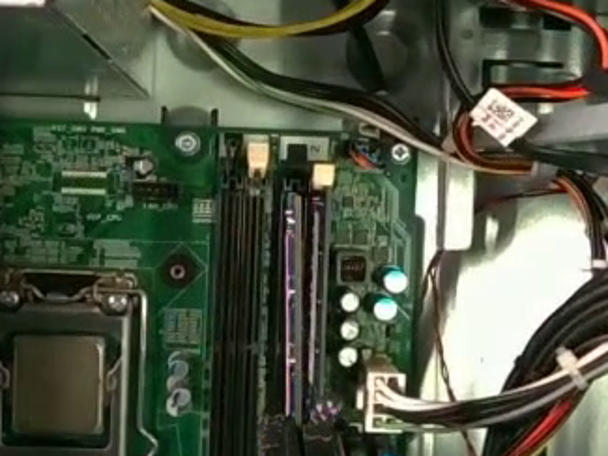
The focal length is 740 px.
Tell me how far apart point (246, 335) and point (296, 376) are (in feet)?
0.070

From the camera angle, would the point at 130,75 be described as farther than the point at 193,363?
No

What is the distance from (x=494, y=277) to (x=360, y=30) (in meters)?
0.102

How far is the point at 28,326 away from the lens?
0.796ft

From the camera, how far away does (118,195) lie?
247mm

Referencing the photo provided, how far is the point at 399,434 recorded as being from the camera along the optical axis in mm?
262

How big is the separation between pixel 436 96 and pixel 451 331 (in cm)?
8.5

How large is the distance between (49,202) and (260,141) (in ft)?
0.243

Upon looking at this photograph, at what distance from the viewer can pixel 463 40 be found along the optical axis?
26.1 cm

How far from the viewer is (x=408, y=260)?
259mm

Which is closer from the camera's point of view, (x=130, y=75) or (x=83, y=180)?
(x=130, y=75)

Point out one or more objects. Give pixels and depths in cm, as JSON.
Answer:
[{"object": "ram", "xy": [290, 298], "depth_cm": 24.9}, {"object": "CPU socket", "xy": [62, 380], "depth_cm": 24.4}]

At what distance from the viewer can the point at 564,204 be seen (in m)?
0.279

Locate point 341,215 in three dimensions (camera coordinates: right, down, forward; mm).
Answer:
(12, -5, 255)

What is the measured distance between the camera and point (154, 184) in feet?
0.813

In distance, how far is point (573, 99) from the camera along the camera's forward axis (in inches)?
7.78

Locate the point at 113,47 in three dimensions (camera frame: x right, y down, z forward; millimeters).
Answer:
(-44, -42, 166)

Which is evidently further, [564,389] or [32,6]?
[564,389]
